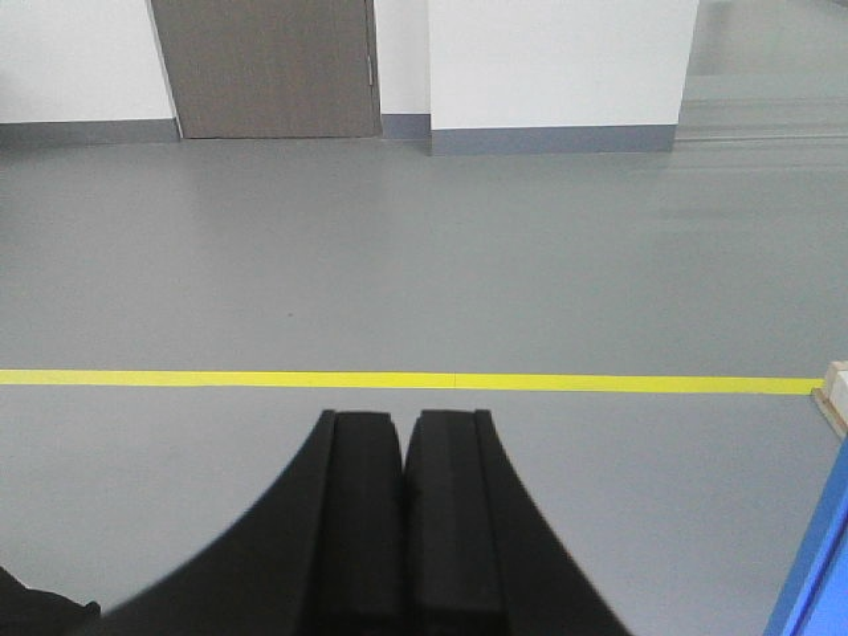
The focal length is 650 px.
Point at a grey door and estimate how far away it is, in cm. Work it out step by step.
Pixel: (265, 66)
Edges: (166, 69), (376, 69)
Size in the image = 376 - 166 = 210 px
Actual size ~ 93.3 cm
Distance = focal length * actual size / size in the image = 650 * 93.3 / 210 = 288.8 cm
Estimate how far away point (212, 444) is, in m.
1.38
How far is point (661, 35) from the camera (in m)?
2.40
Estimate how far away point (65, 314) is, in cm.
185.9
